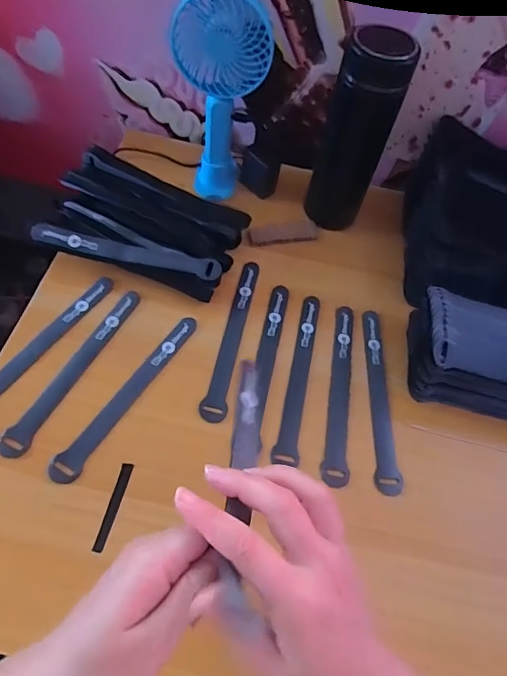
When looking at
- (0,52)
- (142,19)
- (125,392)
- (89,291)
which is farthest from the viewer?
(0,52)

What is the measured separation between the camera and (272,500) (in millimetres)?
237

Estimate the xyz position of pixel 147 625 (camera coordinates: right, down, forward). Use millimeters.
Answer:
(-51, 138, 215)

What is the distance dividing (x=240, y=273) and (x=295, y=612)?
14.93 inches

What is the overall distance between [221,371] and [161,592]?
254 millimetres

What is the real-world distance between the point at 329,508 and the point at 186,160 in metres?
0.552

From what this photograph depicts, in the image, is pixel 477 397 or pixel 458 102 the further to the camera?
pixel 458 102

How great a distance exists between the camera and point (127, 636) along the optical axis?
0.212m

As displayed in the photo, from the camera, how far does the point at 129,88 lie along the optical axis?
0.639 metres

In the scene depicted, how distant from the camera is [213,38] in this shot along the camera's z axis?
477mm

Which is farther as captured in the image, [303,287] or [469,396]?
[303,287]

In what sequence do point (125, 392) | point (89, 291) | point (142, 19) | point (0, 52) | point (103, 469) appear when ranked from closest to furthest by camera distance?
point (103, 469), point (125, 392), point (89, 291), point (142, 19), point (0, 52)

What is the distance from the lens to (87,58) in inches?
24.31

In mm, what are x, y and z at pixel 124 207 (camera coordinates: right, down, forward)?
(-150, -151, 520)

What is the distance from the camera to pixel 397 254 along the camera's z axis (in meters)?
0.582

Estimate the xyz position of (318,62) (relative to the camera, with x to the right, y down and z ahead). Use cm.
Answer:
(8.1, -34.3, 55.7)

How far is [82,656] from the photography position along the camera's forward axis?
8.23 inches

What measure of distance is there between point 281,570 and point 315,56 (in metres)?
0.573

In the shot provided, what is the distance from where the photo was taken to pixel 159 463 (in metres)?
0.404

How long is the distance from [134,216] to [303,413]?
0.296 meters

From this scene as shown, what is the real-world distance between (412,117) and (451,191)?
172 mm

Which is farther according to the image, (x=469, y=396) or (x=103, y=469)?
(x=469, y=396)

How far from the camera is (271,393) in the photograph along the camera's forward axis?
0.449 meters
